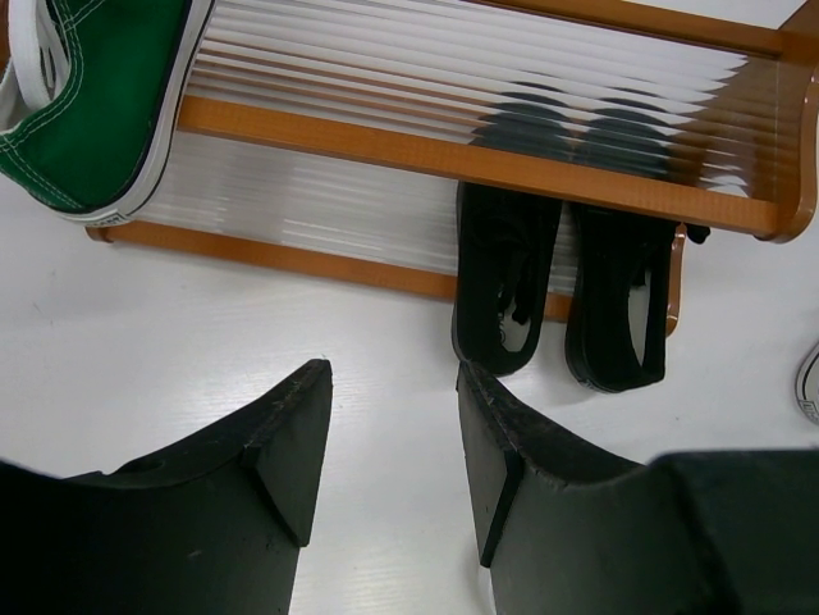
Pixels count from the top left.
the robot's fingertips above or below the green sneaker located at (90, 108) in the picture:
Below.
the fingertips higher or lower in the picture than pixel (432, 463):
Higher.
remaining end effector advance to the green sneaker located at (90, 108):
14.4 cm.
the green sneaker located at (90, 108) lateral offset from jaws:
14.7 cm left.
